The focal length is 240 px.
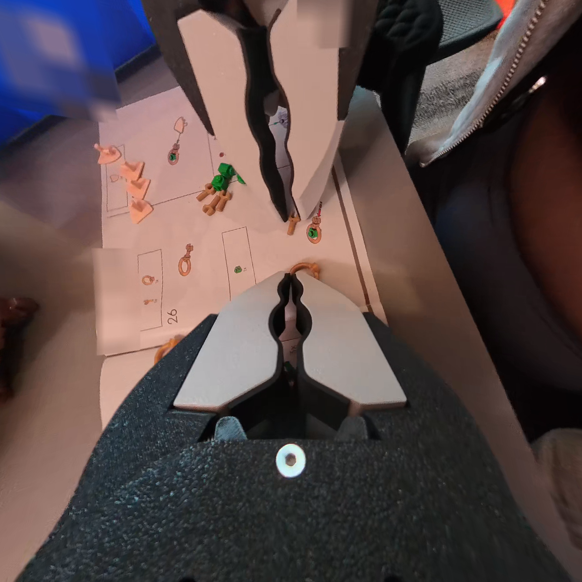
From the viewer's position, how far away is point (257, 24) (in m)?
0.107

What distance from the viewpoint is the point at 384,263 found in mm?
139

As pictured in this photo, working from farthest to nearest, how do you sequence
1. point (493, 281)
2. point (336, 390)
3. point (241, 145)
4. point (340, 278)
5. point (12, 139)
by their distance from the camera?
point (12, 139)
point (493, 281)
point (340, 278)
point (241, 145)
point (336, 390)

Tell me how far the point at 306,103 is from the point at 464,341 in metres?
0.135

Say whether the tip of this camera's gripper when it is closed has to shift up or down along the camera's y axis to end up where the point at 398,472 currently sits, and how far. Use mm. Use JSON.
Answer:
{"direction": "down", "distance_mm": 44}

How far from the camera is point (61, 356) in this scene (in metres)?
0.164

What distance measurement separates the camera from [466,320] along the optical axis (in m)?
0.126

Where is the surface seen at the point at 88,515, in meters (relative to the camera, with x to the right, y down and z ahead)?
(-0.038, 0.042, 0.046)

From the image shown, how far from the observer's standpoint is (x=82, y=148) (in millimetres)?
196

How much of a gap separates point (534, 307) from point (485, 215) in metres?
0.072

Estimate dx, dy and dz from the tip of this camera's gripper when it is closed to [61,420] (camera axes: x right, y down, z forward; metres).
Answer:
(-0.146, 0.092, 0.012)

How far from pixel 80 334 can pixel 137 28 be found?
22.1 cm

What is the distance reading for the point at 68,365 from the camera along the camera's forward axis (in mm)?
162

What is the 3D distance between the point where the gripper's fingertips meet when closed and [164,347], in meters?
0.089

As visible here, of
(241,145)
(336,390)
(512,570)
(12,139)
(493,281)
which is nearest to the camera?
(512,570)

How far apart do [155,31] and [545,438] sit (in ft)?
1.089

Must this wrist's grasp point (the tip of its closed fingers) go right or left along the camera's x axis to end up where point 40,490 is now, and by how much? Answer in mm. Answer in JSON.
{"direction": "left", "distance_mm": 154}

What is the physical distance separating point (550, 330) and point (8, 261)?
38.8 centimetres

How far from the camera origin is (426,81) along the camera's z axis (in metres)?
0.910

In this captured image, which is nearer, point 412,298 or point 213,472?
point 213,472

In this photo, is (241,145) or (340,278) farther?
(340,278)

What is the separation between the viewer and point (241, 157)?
0.125 meters

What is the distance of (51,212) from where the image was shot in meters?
0.190

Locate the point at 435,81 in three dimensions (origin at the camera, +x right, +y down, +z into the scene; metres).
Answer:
(0.534, -0.775, 0.904)

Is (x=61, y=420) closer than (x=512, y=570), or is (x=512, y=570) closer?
(x=512, y=570)

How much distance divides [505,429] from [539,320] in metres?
0.088

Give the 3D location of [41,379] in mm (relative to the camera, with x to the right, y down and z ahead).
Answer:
(-167, 59, 164)
